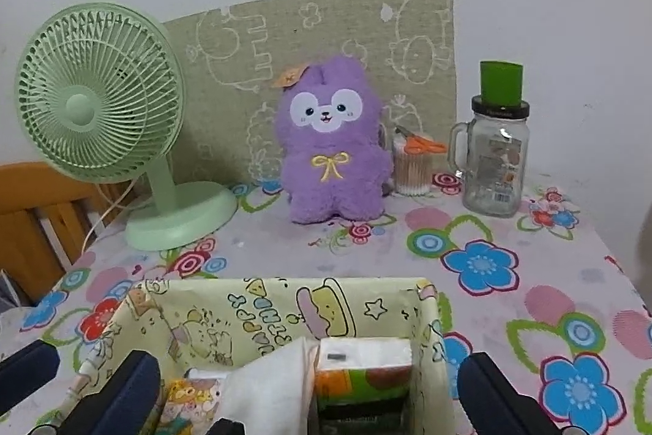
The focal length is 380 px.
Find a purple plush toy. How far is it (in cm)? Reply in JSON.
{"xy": [333, 152], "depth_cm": 43.5}
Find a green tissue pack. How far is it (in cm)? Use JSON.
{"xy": [363, 382], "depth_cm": 18.9}
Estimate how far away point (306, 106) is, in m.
0.448
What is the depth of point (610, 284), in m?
0.301
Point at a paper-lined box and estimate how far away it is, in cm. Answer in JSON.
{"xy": [425, 419], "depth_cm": 15.4}
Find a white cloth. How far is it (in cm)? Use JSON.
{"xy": [275, 400], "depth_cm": 18.5}
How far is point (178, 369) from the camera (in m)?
0.266
